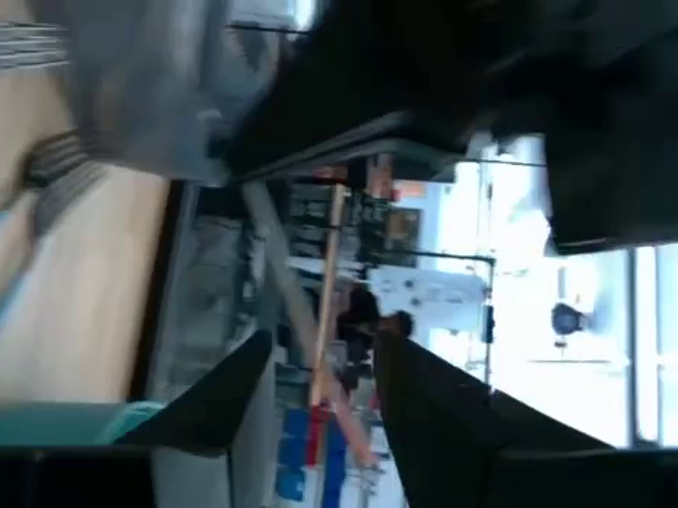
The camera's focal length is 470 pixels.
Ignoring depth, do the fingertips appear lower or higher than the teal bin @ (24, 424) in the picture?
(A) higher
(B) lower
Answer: (A)
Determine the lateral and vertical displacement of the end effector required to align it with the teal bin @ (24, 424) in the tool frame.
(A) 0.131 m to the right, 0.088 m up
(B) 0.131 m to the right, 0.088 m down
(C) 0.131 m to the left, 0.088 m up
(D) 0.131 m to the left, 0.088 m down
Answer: (D)
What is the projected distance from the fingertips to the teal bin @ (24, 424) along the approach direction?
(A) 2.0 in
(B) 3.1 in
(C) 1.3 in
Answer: (B)
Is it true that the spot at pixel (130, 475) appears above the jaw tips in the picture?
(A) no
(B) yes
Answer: (A)
